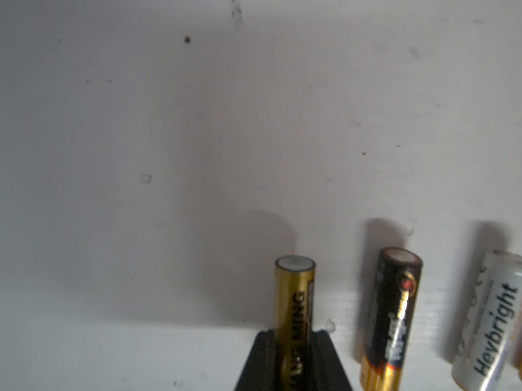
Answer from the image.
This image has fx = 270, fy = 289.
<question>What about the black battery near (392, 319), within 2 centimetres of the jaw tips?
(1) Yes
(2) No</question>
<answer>(2)</answer>
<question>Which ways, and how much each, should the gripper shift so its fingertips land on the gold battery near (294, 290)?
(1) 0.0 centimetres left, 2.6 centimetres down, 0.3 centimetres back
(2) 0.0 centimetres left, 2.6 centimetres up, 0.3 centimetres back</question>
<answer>(2)</answer>
